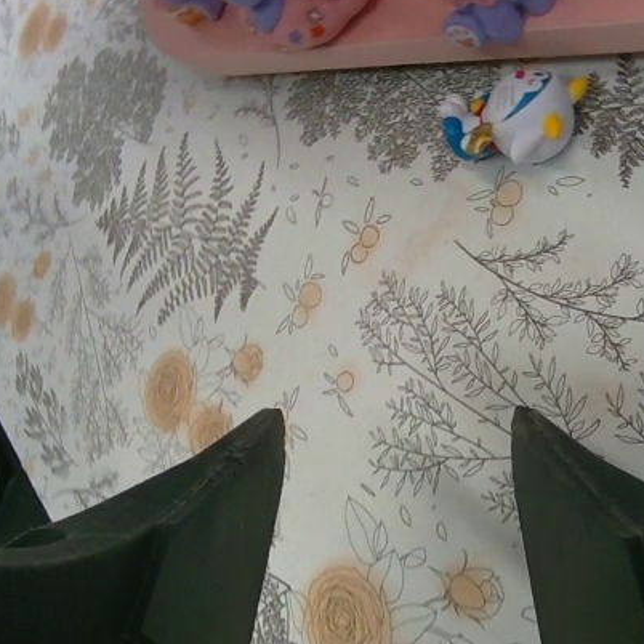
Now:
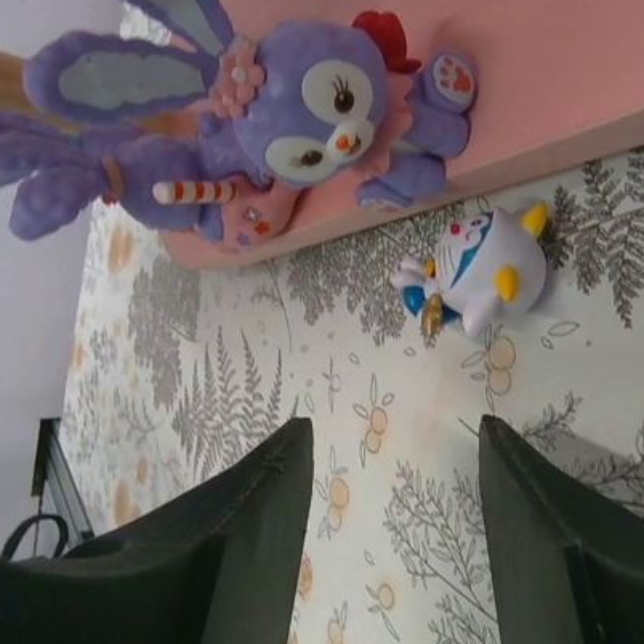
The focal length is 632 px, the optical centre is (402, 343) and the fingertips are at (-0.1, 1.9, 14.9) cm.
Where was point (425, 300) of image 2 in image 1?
[466, 130]
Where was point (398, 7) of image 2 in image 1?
out of view
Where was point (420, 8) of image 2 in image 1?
out of view
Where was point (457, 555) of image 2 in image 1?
[428, 348]
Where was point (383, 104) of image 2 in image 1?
out of view
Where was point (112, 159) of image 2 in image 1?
out of view
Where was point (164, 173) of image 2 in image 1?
out of view
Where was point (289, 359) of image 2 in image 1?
[273, 173]
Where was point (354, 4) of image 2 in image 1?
out of view
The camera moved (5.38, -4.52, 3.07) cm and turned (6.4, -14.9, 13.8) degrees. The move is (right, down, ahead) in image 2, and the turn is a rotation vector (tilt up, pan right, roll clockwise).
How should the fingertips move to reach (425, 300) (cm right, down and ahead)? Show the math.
In image 1: (466, 130)
Lens distortion: small
Corrected for the turn = (466, 130) rotated by (-6.4, 14.9, -13.8) degrees = (587, 168)
Shift in x = 587 - 425 = 162 px
Pixels from centre = 587 - 402 = 185 px
Depth = (focal length * move right - pixels from centre * move ahead) / shift = (632 * 5.38 - 185 * 3.07) / 162 = (3400.16 - 567.95) / 162 = 2832.21 / 162 = 17.5 cm
Right of the camera = (x - centre x) * depth / focal length = (425 - 402) * 17.5 / 632 = 0.6 cm
Down from the camera = (y - centre y) * depth / focal length = (300 - 343) * 17.5 / 632 = -1.2 cm
From the fingertips = (right, down, depth) - fingertips = (0.6, -1.2, 17.5) - (-0.1, 1.9, 14.9) = (0.7, -3.1, 2.6) cm
Between the fingers? no
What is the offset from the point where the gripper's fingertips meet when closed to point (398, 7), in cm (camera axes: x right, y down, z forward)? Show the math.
In image 1: out of view, so can't triangulate
Depth: about 18.0 cm
Right of the camera = (x - centre x) * depth / focal length = (398 - 402) * 18.0 / 632 = -0.1 cm
Down from the camera = (y - centre y) * depth / focal length = (7 - 343) * 18.0 / 632 = -9.6 cm
From the fingertips = (right, down, depth) - fingertips = (-0.1, -9.6, 18.0) - (-0.1, 1.9, 14.9) = (0.0, -11.5, 3.1) cm
Between the fingers? no
